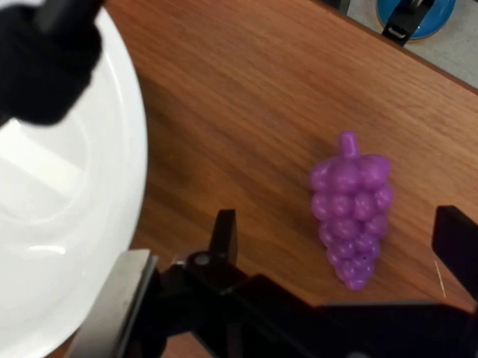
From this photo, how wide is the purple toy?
1.5 inches
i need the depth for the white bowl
9.1 inches
